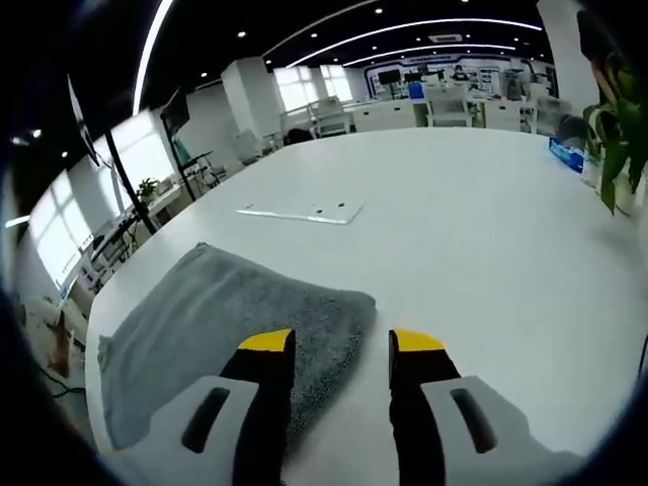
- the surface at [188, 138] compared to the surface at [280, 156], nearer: the surface at [280, 156]
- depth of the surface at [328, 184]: 41 cm
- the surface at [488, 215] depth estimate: 21 cm
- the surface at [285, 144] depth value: 249 cm
